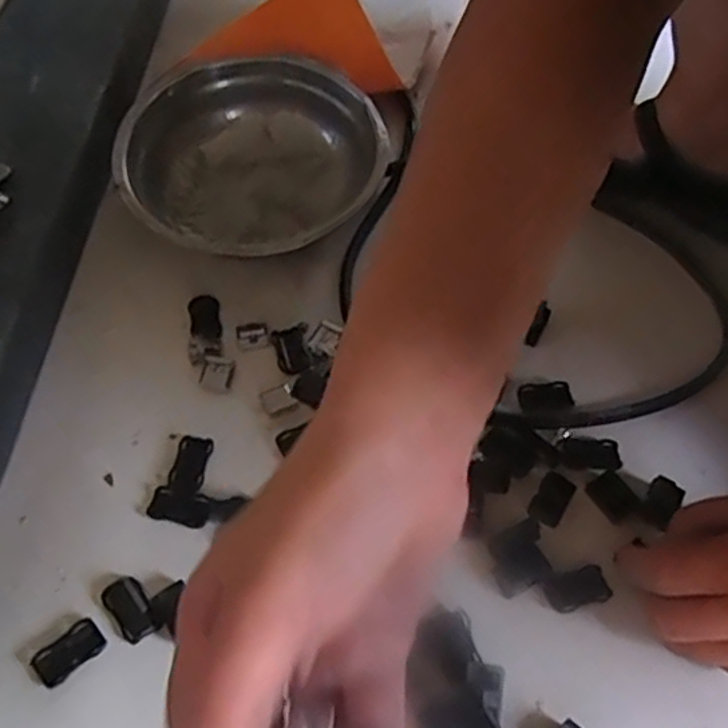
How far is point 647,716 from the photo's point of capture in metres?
0.374

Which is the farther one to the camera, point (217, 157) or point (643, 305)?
point (217, 157)

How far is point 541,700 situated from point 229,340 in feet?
0.926

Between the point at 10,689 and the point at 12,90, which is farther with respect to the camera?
the point at 12,90

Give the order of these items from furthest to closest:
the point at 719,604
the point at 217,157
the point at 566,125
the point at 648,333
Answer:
the point at 217,157 > the point at 648,333 > the point at 719,604 > the point at 566,125

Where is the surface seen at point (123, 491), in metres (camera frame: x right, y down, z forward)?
(-0.137, 0.073, 0.429)

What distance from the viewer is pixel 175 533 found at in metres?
0.413

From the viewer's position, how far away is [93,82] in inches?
21.61

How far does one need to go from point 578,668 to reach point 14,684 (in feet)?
0.917

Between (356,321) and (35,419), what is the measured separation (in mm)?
301

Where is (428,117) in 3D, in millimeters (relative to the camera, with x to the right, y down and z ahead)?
(25, -95, 290)

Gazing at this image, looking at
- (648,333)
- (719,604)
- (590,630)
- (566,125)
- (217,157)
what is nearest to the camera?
(566,125)

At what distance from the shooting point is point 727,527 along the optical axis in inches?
14.24

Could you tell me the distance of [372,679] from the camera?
0.798 ft

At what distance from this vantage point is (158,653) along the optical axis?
0.375m

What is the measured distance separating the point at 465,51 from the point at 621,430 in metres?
0.268

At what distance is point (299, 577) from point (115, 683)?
0.743ft

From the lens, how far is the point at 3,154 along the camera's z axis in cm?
49.5

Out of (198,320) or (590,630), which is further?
(198,320)

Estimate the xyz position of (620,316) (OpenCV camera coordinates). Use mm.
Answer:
(171, -32, 502)

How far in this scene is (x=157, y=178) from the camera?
0.552 meters

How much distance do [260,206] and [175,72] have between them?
0.373 ft

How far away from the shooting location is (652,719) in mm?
373
